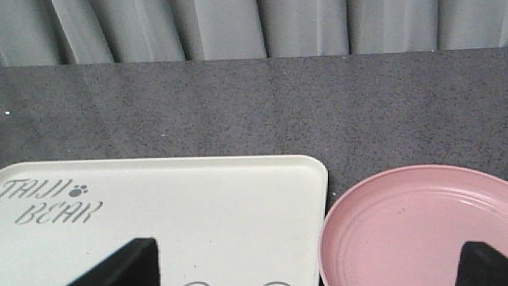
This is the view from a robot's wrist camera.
L/R offset to the pink plate from the tips? right: 3.1 inches
Quick check: fingertips to the pink plate, along the approach axis, how far? 10.7 inches
